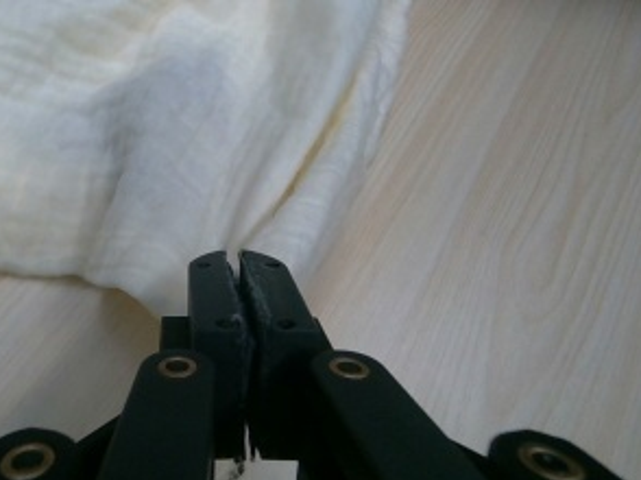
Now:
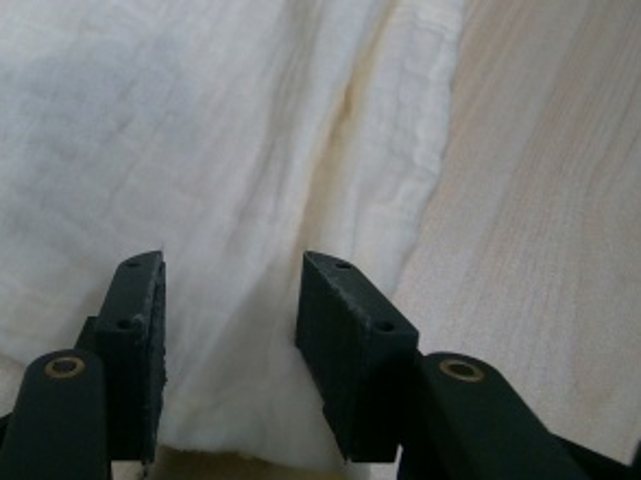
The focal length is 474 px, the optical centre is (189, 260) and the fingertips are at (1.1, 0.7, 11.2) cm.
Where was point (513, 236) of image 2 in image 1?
[446, 283]
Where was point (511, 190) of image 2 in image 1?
[446, 248]
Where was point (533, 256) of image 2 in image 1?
[460, 299]
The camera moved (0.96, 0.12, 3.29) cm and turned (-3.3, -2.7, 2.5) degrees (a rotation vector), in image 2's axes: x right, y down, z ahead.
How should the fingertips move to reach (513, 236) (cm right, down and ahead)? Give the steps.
Same point in image 1: (446, 283)
Lens distortion: small
With the camera's turn undone = (446, 283) rotated by (3.3, 2.7, -2.5) degrees = (476, 244)
Disparity in x = 476 − 513 = -37 px
Pixels from centre = 476 − 189 = 287 px
Depth = (focal length × move right − pixels from centre × move ahead) ÷ disparity = (474 × 0.96 − 287 × 3.29) ÷ (-37) = (455.04 − 944.23) ÷ (-37) = -489.19 ÷ (-37) = 13.2 cm
Right of the camera = (x − centre x) × depth ÷ focal length = (513 − 189) × 13.2 ÷ 474 = 9.0 cm
Down from the camera = (y − centre y) × depth ÷ focal length = (236 − 260) × 13.2 ÷ 474 = -0.7 cm
Offset = (right, down, depth) − fingertips = (9.0, -0.7, 13.2) − (1.1, 0.7, 11.2) = (7.9, -1.4, 2.0) cm
Between the fingers? no
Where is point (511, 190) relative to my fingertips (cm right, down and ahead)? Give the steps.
Same point in image 1: (446, 248)
Lens distortion: small
With the camera's turn undone = (446, 248) rotated by (3.3, 2.7, -2.5) degrees = (475, 208)
Disparity in x = 475 − 511 = -36 px
Pixels from centre = 475 − 189 = 286 px
Depth = (focal length × move right − pixels from centre × move ahead) ÷ disparity = (474 × 0.96 − 286 × 3.29) ÷ (-36) = (455.04 − 940.94) ÷ (-36) = -485.9 ÷ (-36) = 13.5 cm
Right of the camera = (x − centre x) × depth ÷ focal length = (511 − 189) × 13.5 ÷ 474 = 9.2 cm
Down from the camera = (y − centre y) × depth ÷ focal length = (190 − 260) × 13.5 ÷ 474 = -2.0 cm
Offset = (right, down, depth) − fingertips = (9.2, -2.0, 13.5) − (1.1, 0.7, 11.2) = (8.1, -2.7, 2.3) cm
Between the fingers? no
